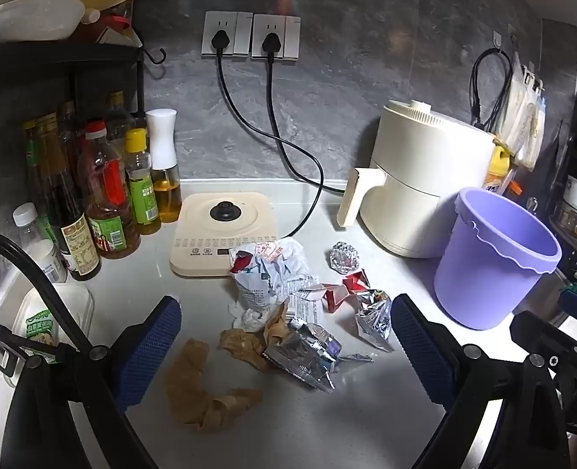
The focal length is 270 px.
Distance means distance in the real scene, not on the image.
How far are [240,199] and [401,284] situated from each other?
341 millimetres

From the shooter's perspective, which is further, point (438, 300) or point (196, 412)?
point (438, 300)

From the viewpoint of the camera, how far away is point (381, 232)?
46.9 cm

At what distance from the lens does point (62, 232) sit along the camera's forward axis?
265 millimetres

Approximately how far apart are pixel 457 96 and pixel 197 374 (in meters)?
0.766

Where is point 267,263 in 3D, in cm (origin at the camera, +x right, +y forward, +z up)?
(-2.5, 30.6, -3.3)

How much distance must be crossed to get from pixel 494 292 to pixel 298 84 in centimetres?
48.3

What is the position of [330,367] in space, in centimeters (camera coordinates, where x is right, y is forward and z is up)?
(3.9, 22.4, -12.4)

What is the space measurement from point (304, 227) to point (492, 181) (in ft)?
1.887

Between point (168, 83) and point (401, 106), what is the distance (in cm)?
42.0

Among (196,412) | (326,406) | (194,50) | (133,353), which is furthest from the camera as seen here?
(194,50)

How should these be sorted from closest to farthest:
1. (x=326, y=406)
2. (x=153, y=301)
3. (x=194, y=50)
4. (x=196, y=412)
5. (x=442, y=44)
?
(x=196, y=412) → (x=326, y=406) → (x=153, y=301) → (x=194, y=50) → (x=442, y=44)

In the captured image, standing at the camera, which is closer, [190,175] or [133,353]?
[133,353]

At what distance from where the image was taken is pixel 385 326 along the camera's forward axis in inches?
11.91

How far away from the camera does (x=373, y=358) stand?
0.290 meters

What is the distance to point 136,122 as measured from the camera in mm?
370

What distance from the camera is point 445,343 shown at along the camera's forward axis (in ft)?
0.222

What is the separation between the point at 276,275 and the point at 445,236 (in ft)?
1.040

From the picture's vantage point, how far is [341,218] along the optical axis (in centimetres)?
49.1

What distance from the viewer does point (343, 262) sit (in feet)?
1.327

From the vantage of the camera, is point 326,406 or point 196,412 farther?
point 326,406

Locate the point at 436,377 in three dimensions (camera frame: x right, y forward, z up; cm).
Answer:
(4.6, 6.4, -4.4)

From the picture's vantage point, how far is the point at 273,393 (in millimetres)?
245
